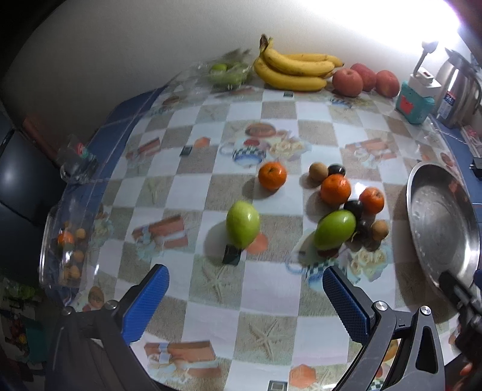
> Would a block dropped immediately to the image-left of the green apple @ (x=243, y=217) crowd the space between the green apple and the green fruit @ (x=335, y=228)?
no
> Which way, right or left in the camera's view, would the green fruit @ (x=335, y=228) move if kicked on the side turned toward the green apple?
right
